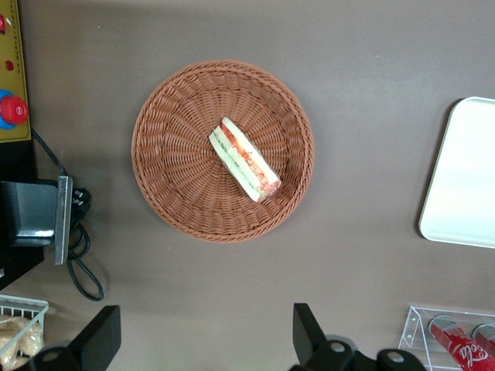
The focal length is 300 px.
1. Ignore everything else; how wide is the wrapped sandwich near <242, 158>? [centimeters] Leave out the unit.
5.2
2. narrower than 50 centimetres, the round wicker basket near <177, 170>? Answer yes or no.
Yes
